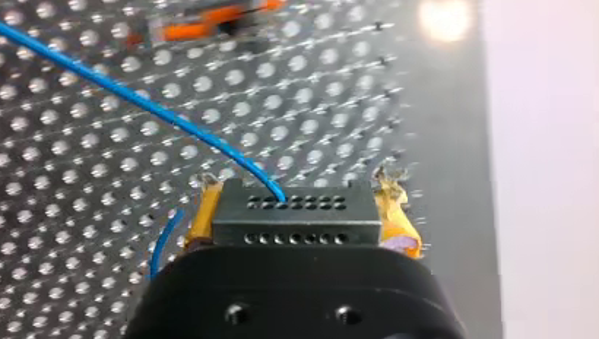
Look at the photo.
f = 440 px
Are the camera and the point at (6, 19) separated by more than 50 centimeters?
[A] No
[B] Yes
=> A
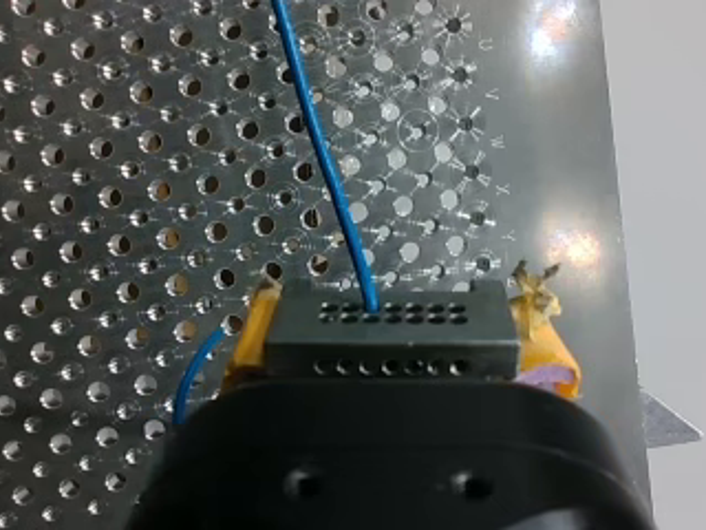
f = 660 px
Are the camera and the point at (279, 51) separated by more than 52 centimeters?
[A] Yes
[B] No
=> B
